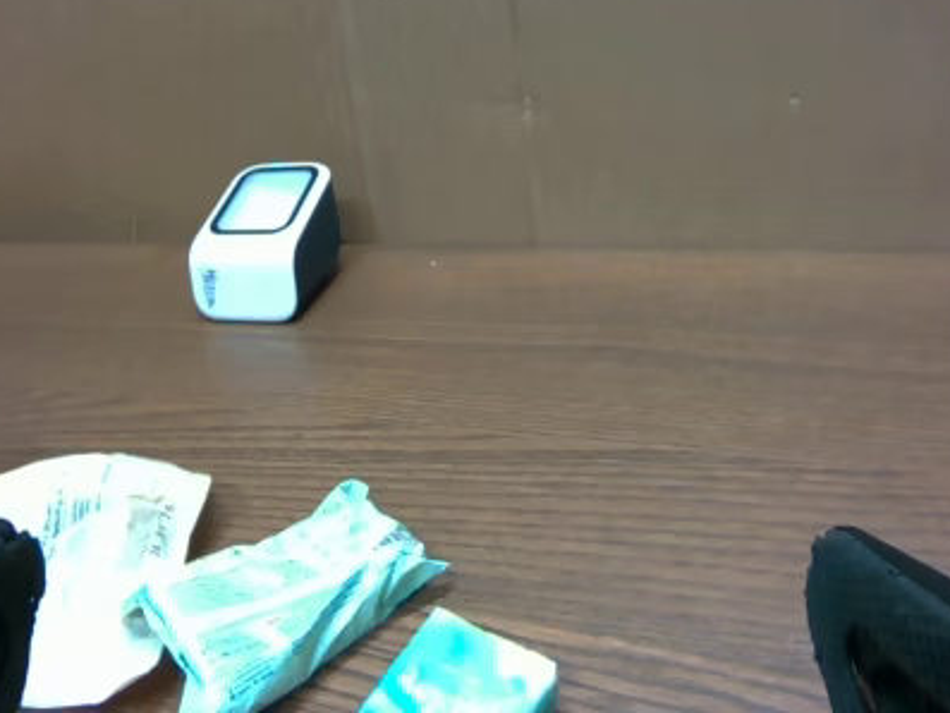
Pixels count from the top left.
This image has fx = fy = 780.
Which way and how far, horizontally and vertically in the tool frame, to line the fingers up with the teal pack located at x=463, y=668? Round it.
0.01 meters to the right, then 0.16 meters down
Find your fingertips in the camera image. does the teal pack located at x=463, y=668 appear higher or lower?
lower
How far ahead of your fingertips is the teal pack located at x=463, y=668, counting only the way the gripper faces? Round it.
0.11 meters
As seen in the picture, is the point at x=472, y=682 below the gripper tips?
yes
